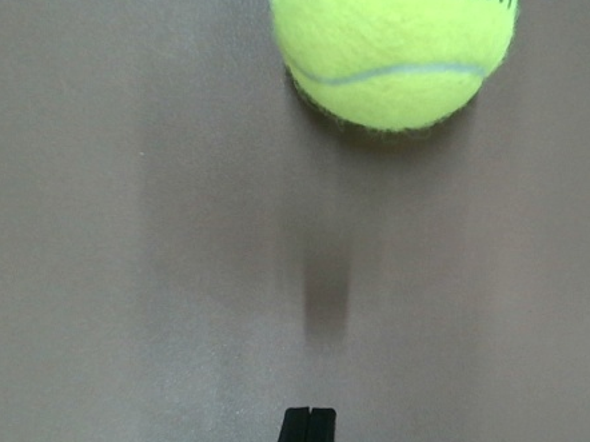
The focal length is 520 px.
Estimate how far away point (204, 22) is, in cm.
16.7
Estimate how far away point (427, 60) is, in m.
0.126
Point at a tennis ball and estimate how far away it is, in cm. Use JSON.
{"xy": [394, 10], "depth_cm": 11.8}
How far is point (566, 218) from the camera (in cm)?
19.4
